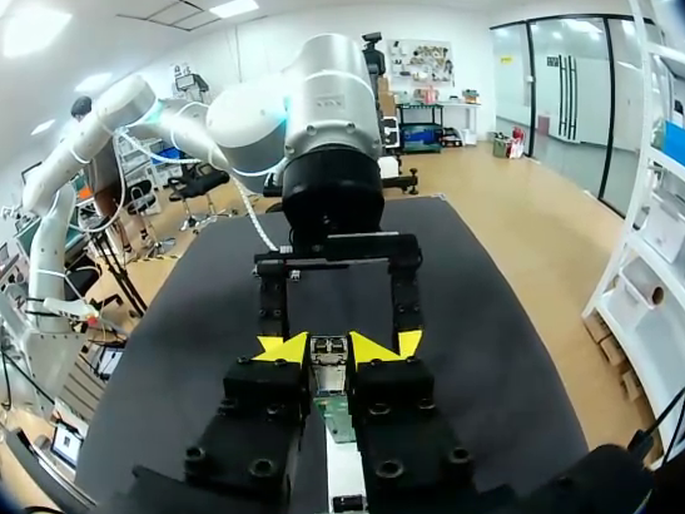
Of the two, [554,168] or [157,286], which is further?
[554,168]

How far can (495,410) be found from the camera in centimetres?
23.0

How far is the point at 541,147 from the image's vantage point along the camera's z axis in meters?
2.905

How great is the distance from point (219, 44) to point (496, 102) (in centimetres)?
472.8

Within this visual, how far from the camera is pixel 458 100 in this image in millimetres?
3432

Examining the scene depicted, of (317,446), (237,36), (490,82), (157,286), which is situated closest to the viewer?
(317,446)

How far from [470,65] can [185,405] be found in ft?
16.016

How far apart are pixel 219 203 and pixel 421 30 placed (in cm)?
388.4

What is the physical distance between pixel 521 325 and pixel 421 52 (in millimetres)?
4295

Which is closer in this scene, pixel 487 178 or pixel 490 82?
pixel 487 178

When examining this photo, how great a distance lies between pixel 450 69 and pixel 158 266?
4704 millimetres

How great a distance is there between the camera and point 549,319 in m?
1.073

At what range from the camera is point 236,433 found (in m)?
0.065

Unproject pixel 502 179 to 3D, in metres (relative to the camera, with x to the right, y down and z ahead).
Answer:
(1.824, -0.844, 2.512)

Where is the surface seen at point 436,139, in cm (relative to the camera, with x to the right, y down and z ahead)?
(141.8, -173.6, 351.1)

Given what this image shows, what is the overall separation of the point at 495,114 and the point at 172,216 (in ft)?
17.436

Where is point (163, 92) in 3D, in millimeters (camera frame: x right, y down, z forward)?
(-3140, -2817, 3144)

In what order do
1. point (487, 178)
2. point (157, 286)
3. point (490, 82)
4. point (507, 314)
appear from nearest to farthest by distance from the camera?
point (507, 314), point (157, 286), point (487, 178), point (490, 82)

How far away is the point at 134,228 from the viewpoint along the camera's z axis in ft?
8.688

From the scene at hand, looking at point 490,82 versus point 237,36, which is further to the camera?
point 490,82

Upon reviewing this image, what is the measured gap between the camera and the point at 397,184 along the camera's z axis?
209.7 centimetres

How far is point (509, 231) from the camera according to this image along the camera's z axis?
173.6 centimetres

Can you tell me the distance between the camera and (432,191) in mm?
2430
